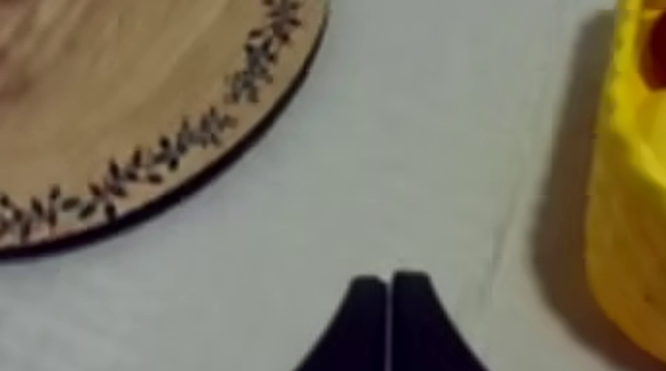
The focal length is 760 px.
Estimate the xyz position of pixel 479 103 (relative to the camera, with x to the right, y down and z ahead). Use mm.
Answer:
(67, -38, 339)

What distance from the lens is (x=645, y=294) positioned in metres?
0.24

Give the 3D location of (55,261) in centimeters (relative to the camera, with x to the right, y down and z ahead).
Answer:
(-11.1, 3.1, 28.4)

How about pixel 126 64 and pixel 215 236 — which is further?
pixel 126 64

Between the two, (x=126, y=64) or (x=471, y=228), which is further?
(x=126, y=64)

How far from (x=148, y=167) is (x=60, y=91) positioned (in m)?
0.07

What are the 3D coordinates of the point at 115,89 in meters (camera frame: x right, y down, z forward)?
(-0.098, -0.042, 0.326)

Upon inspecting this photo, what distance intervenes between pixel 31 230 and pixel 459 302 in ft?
0.55

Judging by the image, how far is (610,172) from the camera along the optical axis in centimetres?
22.7

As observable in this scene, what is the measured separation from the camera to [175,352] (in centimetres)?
26.8

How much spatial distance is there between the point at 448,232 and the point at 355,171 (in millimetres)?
47

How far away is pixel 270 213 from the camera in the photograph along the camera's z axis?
302 millimetres

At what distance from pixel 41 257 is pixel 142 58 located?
0.11 meters

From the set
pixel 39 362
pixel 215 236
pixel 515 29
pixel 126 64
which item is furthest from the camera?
pixel 515 29

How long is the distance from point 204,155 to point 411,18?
0.13m

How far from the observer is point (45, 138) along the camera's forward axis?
1.014 feet

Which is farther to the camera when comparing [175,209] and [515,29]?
[515,29]

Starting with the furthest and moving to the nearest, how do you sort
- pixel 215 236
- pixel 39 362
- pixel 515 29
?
pixel 515 29
pixel 215 236
pixel 39 362

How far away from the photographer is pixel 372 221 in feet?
0.99

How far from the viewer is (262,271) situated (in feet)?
0.94

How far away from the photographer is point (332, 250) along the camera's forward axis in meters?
0.29

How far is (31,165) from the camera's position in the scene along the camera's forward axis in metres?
0.30

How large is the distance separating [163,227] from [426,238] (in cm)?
10.5
